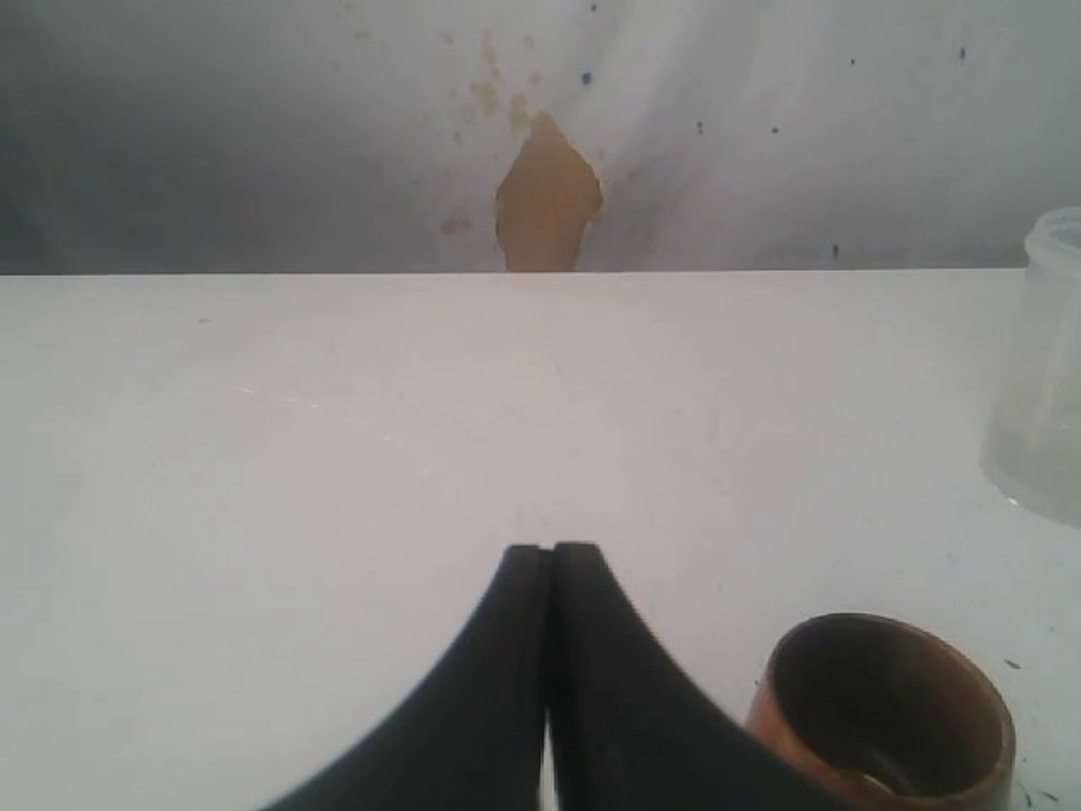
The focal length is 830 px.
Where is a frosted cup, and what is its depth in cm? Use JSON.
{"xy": [1034, 435], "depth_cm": 43.9}
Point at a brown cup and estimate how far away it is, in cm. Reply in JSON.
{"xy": [869, 702], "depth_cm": 29.5}
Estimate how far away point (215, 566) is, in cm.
41.0
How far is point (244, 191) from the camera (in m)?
0.901
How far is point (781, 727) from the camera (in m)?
0.250
